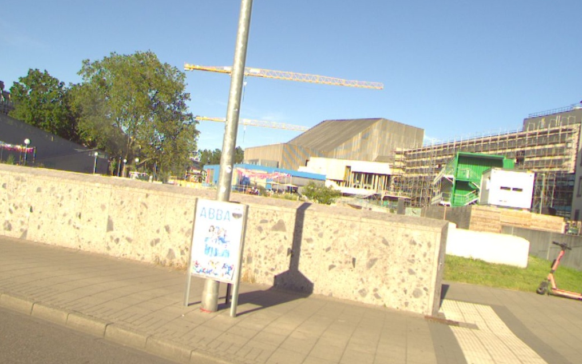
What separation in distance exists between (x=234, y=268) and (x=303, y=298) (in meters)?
3.04

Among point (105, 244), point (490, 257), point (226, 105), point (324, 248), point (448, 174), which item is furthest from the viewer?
point (448, 174)

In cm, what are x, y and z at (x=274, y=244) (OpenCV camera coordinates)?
(-31, 104, 974)

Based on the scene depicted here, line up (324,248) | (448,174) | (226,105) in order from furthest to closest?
(448,174) > (324,248) > (226,105)

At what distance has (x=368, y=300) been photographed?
30.7 feet

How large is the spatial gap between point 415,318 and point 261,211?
9.85ft

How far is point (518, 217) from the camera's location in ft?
140

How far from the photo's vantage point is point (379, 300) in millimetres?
9339

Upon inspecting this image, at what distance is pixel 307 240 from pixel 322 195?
136 ft

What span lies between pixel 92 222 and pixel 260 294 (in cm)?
386

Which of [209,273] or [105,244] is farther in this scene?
[105,244]

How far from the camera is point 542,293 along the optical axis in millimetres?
13727

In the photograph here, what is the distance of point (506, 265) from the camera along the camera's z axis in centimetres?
2014

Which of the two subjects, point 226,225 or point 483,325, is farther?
point 483,325

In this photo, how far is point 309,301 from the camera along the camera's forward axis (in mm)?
8734

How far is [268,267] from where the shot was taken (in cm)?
972

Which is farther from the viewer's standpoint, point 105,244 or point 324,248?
point 105,244

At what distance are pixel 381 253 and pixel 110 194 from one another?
5.05 meters

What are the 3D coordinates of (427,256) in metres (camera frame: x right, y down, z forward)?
(2.15, 1.15, 9.23)

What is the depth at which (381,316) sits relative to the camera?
27.7ft

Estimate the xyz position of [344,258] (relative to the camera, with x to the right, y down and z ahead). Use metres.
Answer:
(0.86, 1.23, 9.48)

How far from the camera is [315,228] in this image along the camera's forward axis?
31.5ft

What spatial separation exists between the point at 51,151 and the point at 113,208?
67854 millimetres
